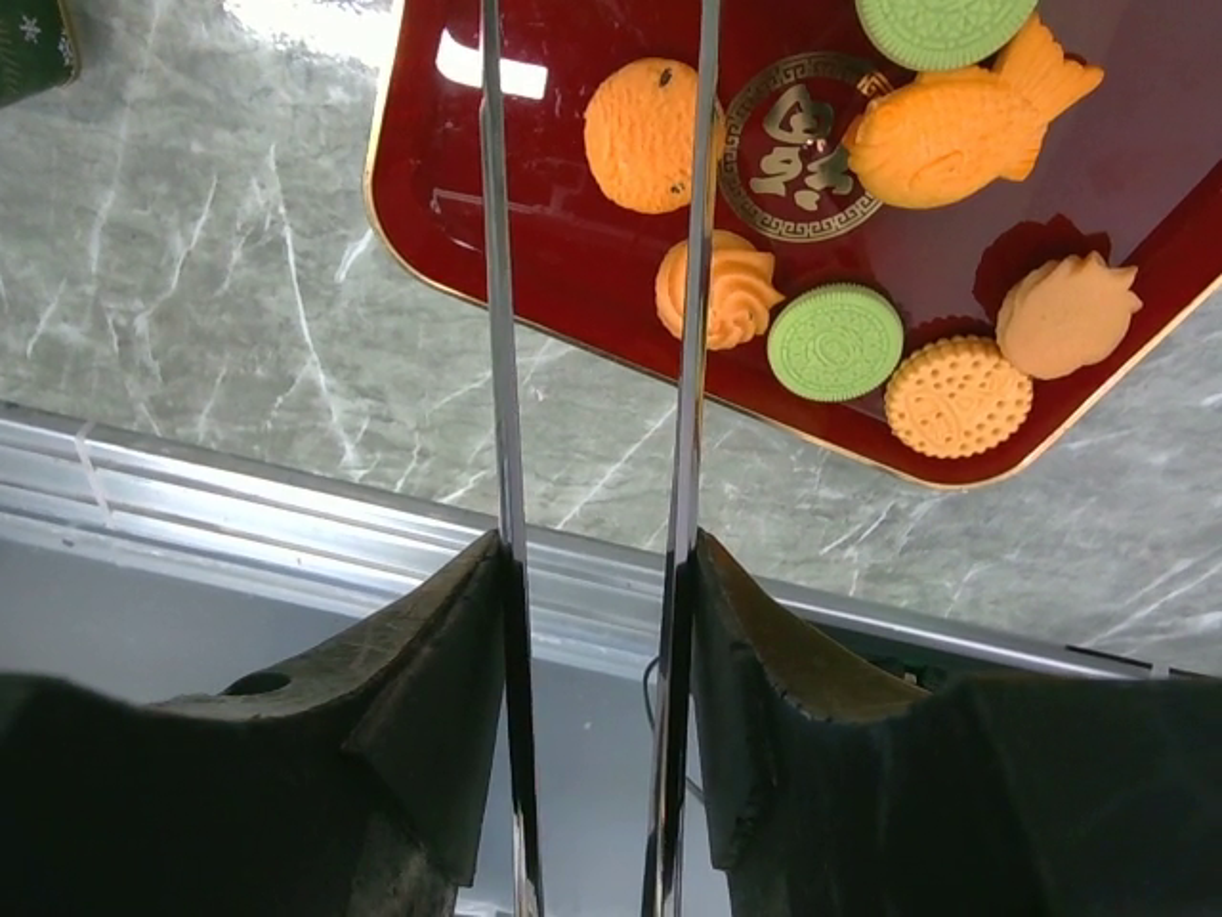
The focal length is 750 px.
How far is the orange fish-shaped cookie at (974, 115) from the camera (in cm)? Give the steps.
Real span ≈ 3.2 cm
Edges: (951, 71), (1007, 178)
Span in pixels = √((1007 - 951)² + (178 - 71)²) = 121 px
Depth = focal length × real span / span in pixels = 750 × 3.2 / 121 = 19.8 cm
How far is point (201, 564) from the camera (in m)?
0.388
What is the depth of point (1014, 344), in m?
0.234
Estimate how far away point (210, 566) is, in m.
0.388
